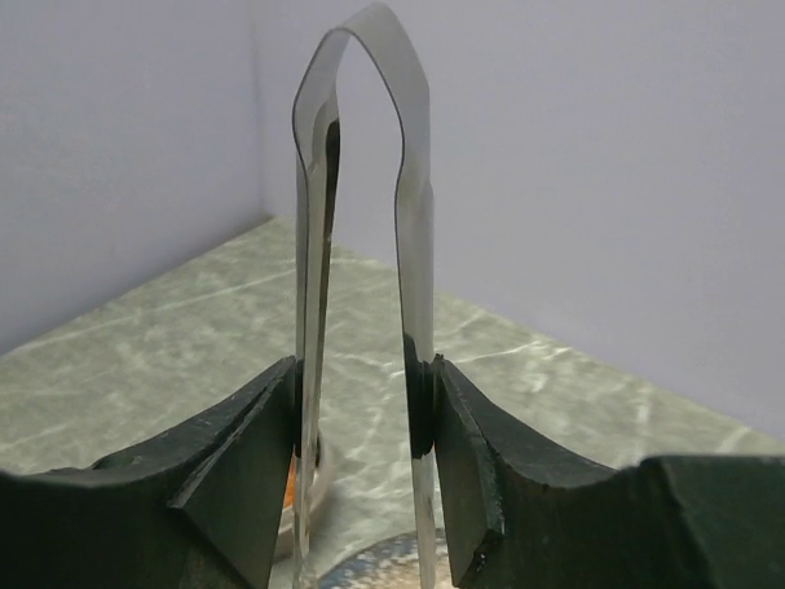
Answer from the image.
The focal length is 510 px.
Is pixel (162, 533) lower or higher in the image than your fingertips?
Lower.
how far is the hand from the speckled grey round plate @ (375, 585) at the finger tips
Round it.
25 cm.
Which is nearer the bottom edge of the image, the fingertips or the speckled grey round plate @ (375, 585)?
The speckled grey round plate @ (375, 585).
